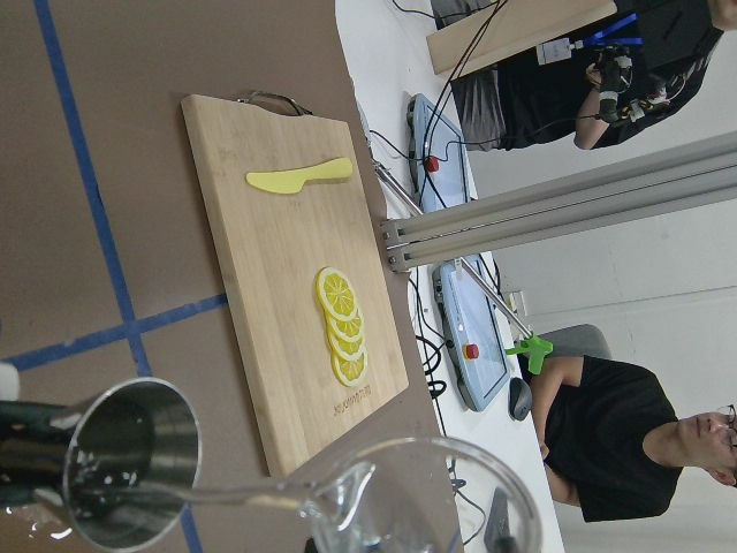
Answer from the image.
hey which is further back, the spot at pixel (39, 497) or the spot at pixel (605, 505)

the spot at pixel (605, 505)

Need to know the nearer one: the spot at pixel (661, 347) or the spot at pixel (174, 182).

the spot at pixel (174, 182)

the depth at the spot at pixel (422, 135), in mm? A rough figure will do. Spell it out.

one thousand fifty millimetres

How far does the spot at pixel (204, 80) lie from the point of view of this shot, in mm? A rough figure will do. Spell it out.

four hundred seventy-nine millimetres

Depth estimate for the spot at pixel (396, 151), please. (Unit: mm) A rough figure will do. Spell it out.

one thousand six millimetres

Distance from the spot at pixel (39, 497) to the spot at pixel (174, 182), in mm? A rough figure will do. Spell it out.

three hundred eighteen millimetres

Roughly how far is the spot at pixel (422, 135) from the spot at pixel (605, 505) in the actual scene, in mm? A rough figure will do. Spell it out.

one thousand three hundred one millimetres

